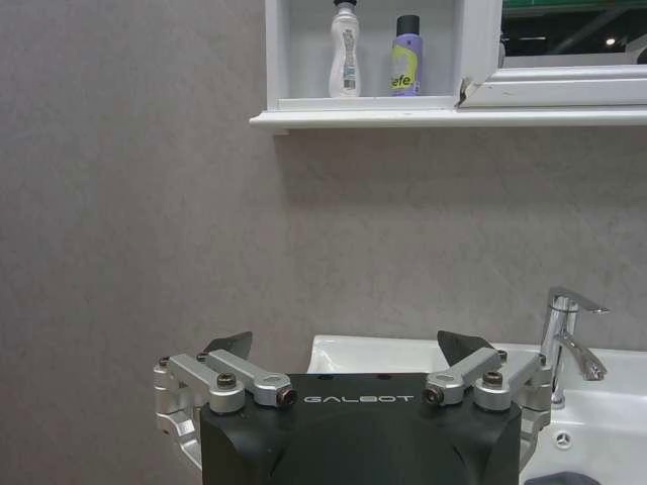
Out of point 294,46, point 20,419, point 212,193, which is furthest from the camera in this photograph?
point 20,419

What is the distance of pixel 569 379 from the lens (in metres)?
0.67

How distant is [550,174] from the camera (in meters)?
0.65

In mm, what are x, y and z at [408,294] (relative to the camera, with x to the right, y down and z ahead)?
(150, 83, 713)

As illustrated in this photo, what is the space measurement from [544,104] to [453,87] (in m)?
0.13

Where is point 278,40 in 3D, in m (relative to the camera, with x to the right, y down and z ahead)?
(-0.069, -0.305, 0.581)

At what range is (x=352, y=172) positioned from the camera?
27.07 inches

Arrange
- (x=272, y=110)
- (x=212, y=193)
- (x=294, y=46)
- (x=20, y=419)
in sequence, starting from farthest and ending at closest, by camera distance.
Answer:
(x=20, y=419) → (x=212, y=193) → (x=294, y=46) → (x=272, y=110)

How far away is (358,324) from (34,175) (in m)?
0.69

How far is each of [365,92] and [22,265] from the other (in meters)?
0.76

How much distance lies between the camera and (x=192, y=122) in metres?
0.71

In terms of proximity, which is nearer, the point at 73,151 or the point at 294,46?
the point at 294,46

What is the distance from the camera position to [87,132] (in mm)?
744

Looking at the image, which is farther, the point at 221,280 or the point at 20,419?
the point at 20,419

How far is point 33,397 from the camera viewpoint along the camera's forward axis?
86.8 cm

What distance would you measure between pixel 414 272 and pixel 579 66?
15.36 inches

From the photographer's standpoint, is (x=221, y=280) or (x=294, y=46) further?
(x=221, y=280)

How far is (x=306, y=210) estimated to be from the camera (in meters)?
0.71

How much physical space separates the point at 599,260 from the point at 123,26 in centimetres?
91.7

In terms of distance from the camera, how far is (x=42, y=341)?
0.84 m

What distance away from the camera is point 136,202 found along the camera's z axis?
2.475 feet

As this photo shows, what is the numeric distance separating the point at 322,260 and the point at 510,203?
33.3 centimetres

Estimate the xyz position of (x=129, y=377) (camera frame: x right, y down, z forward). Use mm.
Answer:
(-408, 270, 826)
